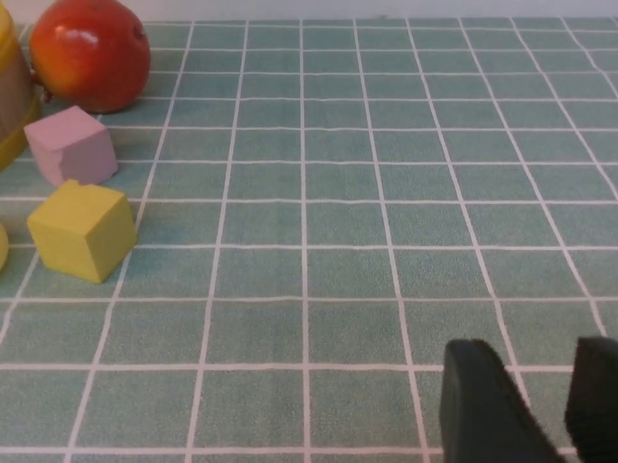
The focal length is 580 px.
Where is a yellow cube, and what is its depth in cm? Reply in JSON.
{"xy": [79, 224], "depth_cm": 28.9}
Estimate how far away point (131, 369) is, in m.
0.270
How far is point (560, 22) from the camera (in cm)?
53.8
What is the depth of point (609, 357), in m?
0.102
